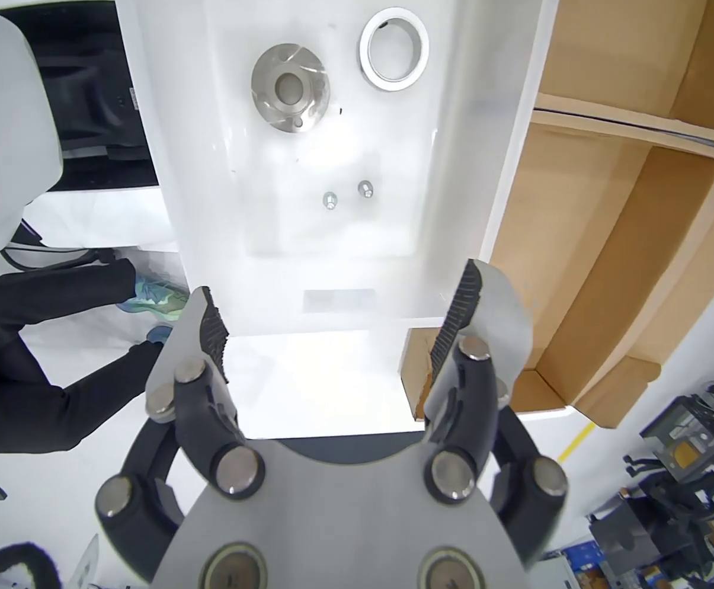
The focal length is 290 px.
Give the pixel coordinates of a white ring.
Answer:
[392,45]

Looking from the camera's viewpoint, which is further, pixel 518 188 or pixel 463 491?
pixel 518 188

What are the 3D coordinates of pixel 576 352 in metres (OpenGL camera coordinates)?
(0.276, -0.074, -0.358)

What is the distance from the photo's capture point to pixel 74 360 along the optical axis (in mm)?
1171

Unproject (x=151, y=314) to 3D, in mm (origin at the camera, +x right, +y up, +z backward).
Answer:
(-791, -80, -1055)

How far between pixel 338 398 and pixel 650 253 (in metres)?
0.400

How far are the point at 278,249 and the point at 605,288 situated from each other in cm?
36.4

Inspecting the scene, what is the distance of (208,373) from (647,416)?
3155 millimetres

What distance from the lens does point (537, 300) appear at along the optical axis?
34.6 cm

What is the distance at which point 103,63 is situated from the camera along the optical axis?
42.4 centimetres

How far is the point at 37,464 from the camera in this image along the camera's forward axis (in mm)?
1671

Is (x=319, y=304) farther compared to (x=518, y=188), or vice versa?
(x=518, y=188)

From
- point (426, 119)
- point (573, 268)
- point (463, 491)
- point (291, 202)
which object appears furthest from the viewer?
point (573, 268)

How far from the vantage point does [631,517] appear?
294.1cm

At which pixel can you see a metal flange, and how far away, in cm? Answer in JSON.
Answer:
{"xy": [288, 86], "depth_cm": 18.1}

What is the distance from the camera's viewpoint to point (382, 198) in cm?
25.4

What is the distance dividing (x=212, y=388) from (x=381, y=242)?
0.732 ft

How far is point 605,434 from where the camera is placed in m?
2.183

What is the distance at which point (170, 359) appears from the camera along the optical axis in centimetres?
8.8
